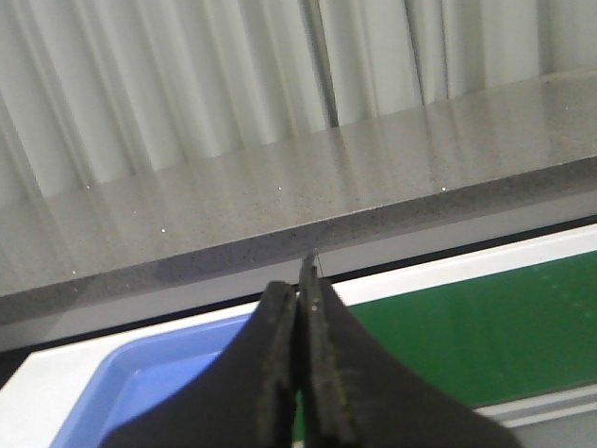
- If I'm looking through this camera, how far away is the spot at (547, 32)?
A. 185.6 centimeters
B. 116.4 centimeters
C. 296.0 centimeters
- B
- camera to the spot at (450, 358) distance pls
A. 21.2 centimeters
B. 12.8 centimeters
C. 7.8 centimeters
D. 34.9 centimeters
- D
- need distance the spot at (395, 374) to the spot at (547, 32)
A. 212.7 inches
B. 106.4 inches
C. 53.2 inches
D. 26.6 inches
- C
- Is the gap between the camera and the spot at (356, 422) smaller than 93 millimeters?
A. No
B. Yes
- B
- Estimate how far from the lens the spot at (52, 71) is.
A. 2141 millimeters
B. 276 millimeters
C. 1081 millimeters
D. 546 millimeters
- C
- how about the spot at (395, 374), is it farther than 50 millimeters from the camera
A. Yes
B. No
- A
